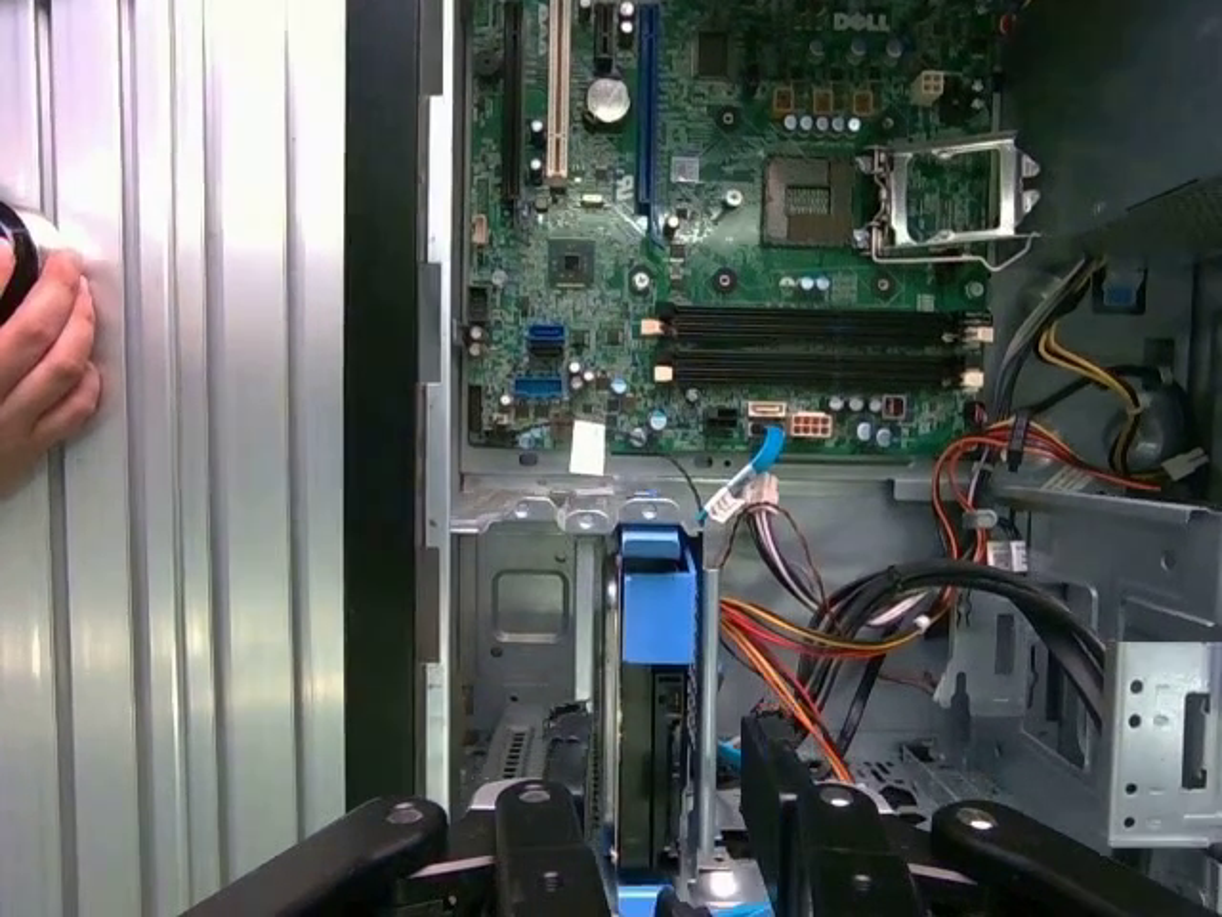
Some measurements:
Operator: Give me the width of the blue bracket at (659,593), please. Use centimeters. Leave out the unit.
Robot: 2.2
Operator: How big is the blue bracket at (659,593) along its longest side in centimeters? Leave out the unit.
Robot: 4.0
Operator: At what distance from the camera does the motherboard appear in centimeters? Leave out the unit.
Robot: 34.7
